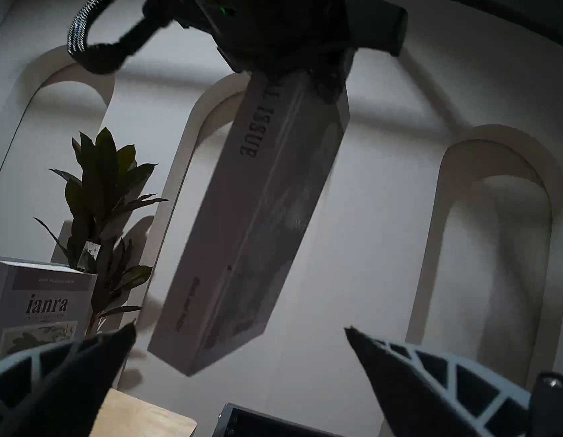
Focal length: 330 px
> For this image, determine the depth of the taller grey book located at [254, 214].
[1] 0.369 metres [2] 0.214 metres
2
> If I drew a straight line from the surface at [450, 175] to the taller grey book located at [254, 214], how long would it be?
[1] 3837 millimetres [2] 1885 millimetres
2
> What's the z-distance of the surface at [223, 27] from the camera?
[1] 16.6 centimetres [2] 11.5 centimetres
1
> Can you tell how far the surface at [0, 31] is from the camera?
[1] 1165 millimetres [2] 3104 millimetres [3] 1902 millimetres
3
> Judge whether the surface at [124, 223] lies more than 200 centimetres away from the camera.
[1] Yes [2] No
2
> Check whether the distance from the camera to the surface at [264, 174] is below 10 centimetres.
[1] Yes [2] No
2
